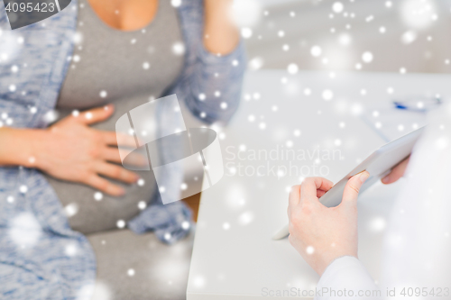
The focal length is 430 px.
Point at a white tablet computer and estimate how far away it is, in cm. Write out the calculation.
Pixel: (372, 167)
Edge pixels: (274, 239), (422, 131)
Size in pixels = sqrt((422 - 274)**2 + (239 - 131)**2) = 183 px
Real size ~ 22.0 cm
Distance = focal length * real size / size in pixels = 430 * 22.0 / 183 = 51.7 cm
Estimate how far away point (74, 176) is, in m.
0.674
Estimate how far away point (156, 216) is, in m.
0.689
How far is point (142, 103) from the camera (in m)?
0.713
